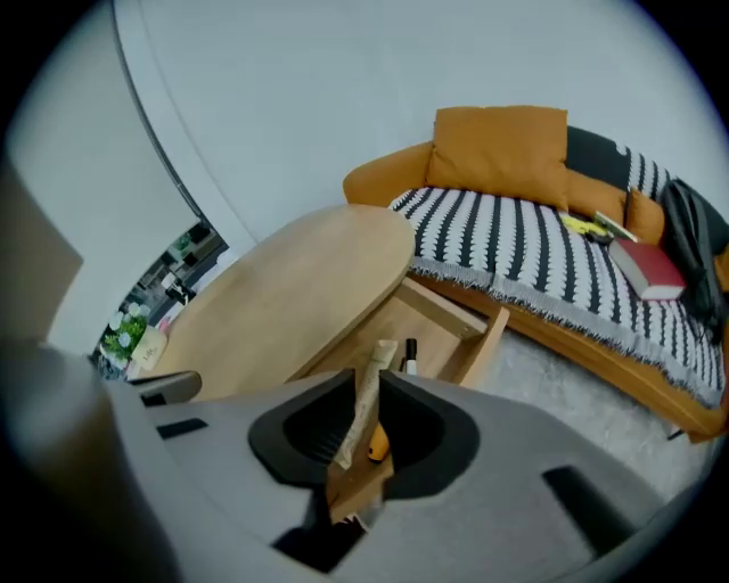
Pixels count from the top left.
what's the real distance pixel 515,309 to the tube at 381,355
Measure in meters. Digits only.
0.339
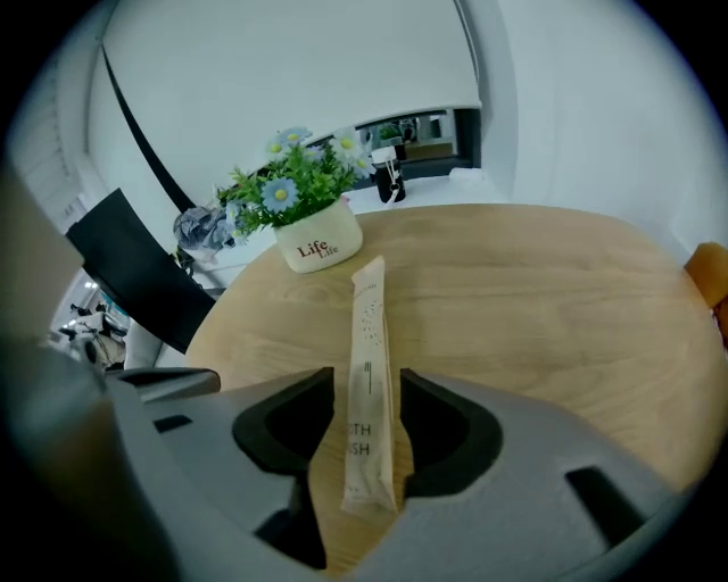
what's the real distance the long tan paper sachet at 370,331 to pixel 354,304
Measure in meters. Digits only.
0.048
